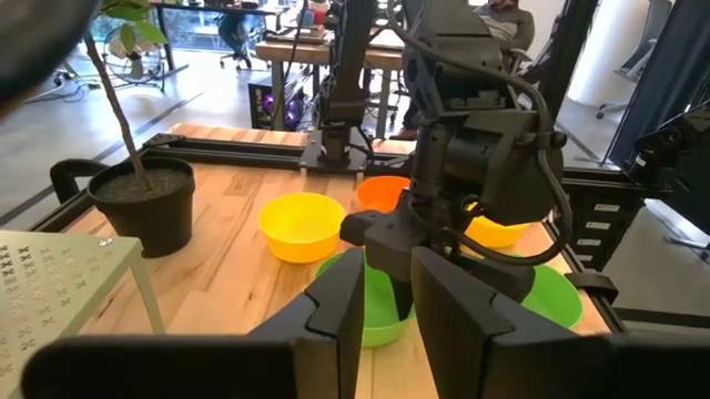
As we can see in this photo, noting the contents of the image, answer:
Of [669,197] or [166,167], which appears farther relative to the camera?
[669,197]

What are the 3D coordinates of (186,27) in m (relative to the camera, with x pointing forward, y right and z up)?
(4.451, -2.132, 2.205)

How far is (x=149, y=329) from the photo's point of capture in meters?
0.38

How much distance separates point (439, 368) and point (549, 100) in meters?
0.64

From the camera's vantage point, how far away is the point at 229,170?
2.256 ft

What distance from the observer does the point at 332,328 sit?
0.198ft

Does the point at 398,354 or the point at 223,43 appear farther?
the point at 223,43

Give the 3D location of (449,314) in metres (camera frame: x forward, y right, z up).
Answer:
(0.075, 0.019, -0.023)

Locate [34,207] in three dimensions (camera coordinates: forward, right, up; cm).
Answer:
(200.3, -181.7, -2.5)

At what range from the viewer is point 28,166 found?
7.798ft

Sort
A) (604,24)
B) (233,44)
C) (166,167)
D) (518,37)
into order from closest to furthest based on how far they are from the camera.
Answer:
(166,167) → (518,37) → (604,24) → (233,44)

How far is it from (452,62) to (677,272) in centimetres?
240.8

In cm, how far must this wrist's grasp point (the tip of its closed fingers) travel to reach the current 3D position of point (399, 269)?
18.6

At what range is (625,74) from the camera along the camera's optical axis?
353.6 centimetres

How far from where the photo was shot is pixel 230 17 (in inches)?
165.86

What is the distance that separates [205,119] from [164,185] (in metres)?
3.10

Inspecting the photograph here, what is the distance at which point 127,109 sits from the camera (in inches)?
132.50

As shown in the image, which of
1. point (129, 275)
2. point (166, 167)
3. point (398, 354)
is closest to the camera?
point (398, 354)

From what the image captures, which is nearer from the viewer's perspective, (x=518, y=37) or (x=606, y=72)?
(x=518, y=37)

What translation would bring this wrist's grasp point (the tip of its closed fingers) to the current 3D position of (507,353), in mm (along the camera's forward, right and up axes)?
(-57, 12, -3)

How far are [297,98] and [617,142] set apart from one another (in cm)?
269.2

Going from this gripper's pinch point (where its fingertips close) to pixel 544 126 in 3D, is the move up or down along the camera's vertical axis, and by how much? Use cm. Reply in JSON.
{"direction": "up", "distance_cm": 6.9}

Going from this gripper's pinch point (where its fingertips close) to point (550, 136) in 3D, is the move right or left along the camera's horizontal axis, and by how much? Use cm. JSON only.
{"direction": "right", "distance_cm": 11.6}

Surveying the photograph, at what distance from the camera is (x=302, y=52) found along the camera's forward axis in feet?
5.91

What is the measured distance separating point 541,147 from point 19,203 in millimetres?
2733

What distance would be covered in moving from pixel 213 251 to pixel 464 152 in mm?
371

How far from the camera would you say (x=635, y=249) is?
2086mm
